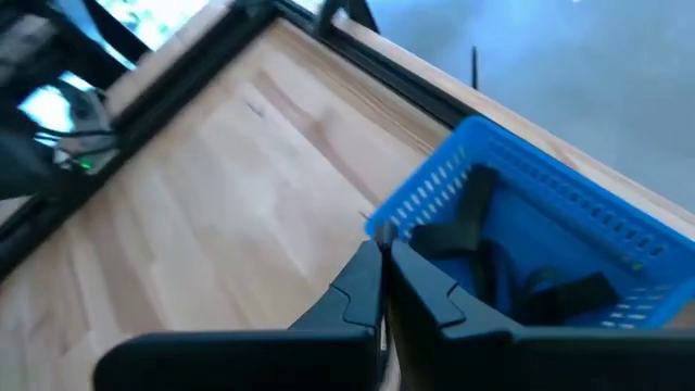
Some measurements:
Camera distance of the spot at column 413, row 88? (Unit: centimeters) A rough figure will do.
33
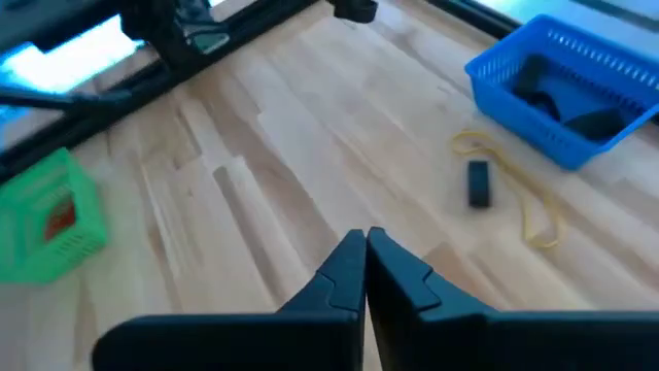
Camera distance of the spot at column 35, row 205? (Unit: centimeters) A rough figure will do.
46
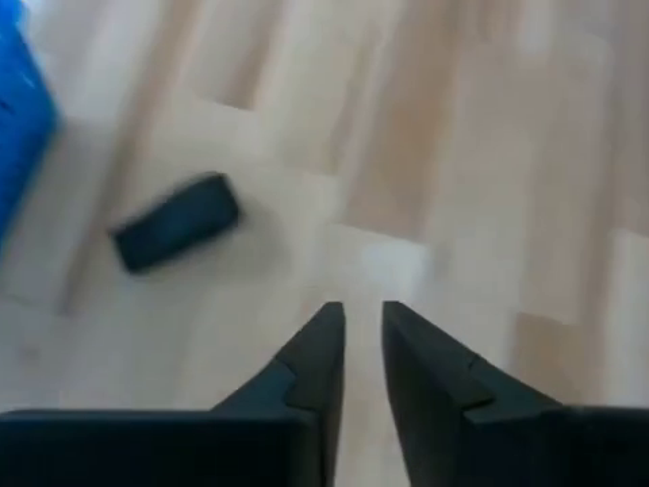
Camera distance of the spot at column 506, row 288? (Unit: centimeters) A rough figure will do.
19
